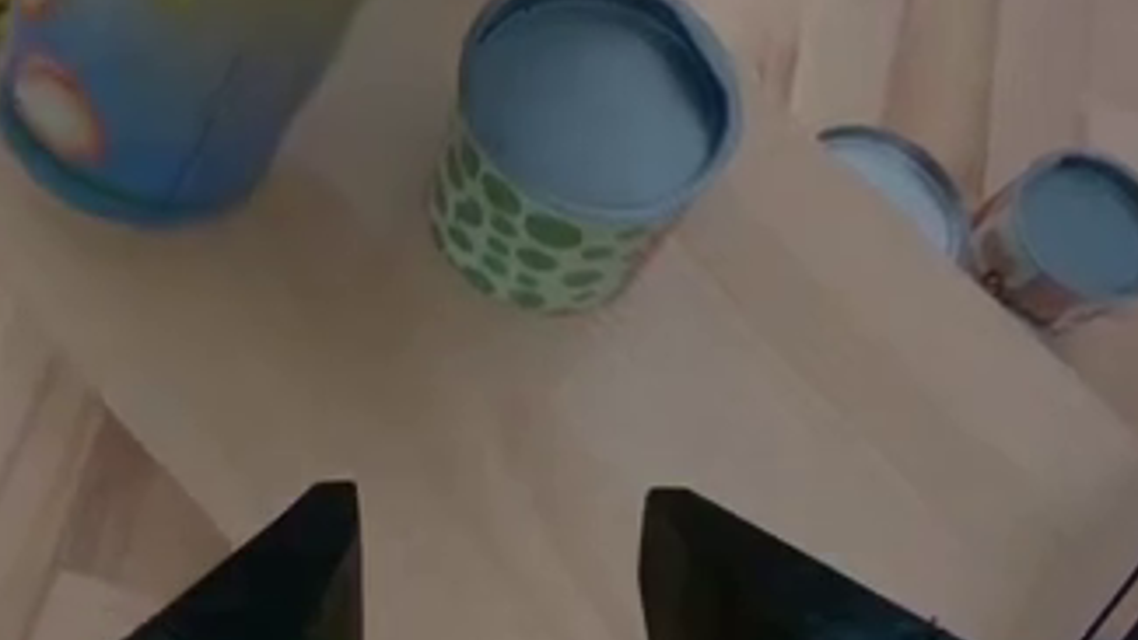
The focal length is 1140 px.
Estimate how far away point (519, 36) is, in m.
0.256
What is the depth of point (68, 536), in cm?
40.2
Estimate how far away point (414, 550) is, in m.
0.269
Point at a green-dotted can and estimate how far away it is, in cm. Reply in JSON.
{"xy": [597, 120], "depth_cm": 25.3}
